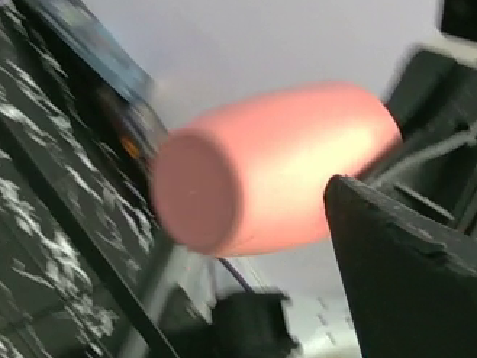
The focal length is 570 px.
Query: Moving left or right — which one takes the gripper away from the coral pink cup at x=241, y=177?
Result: left
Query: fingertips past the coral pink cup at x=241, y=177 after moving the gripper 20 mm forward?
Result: no
